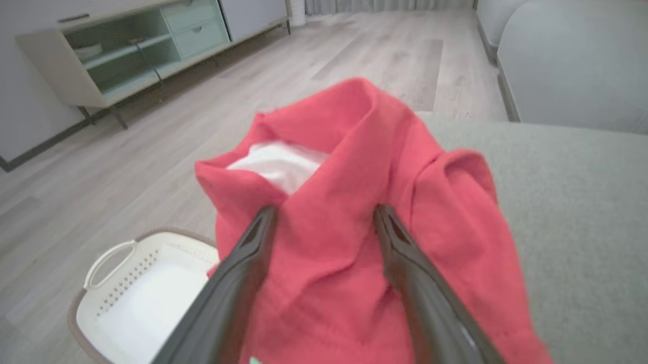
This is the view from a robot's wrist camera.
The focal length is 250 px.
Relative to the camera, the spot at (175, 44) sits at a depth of 1.44 metres.
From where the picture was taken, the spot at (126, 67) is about 1.40 metres away.
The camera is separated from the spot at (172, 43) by 1.43 metres.
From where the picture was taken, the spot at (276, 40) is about 2.35 metres away.
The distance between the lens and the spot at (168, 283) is 0.51 metres.
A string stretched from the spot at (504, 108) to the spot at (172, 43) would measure 1.79 metres.
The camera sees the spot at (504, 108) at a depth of 1.02 metres.
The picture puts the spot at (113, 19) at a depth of 1.17 metres.
